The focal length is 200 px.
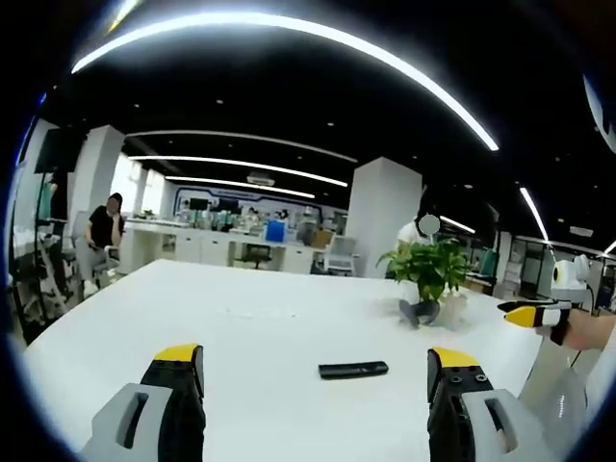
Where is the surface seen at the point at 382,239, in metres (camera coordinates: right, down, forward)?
(1.007, -0.131, 3.046)

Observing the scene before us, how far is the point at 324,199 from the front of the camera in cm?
464.8

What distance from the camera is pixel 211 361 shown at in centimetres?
31.2

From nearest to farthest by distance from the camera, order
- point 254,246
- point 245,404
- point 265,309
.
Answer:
point 245,404 < point 265,309 < point 254,246

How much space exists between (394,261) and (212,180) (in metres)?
4.75

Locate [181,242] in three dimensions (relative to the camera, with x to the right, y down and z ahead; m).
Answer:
(-1.742, -0.072, 2.182)

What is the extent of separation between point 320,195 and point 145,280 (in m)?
4.35

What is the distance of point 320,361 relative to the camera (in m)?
0.39

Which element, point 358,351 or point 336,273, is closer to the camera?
point 358,351

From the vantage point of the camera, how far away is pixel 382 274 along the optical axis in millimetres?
2846

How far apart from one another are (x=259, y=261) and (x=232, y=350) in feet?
10.79

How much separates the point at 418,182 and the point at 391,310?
3.16 metres

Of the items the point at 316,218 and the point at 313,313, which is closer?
the point at 313,313

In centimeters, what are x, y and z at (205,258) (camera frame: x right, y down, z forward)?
(-142.1, 13.6, 230.0)

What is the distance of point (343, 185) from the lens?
4.57 meters

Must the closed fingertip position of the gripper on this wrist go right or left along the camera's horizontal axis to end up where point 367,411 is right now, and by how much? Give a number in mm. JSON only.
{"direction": "right", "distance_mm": 85}

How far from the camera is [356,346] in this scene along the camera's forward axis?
1.553 feet

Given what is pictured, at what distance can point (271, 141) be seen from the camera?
3.03 metres

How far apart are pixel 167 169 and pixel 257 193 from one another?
2.46 metres

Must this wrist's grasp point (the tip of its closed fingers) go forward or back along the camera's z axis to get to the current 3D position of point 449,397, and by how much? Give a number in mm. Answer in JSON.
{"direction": "back", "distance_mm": 74}

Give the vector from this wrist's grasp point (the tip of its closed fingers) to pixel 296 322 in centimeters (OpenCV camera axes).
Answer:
(-5.8, 17.0, 44.3)

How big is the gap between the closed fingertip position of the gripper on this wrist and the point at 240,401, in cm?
25.1

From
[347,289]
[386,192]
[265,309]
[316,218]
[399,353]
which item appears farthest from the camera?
[316,218]

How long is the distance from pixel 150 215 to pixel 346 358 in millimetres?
4793

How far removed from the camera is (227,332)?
435 mm

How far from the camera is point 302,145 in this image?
3108mm

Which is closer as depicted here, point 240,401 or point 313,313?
point 240,401
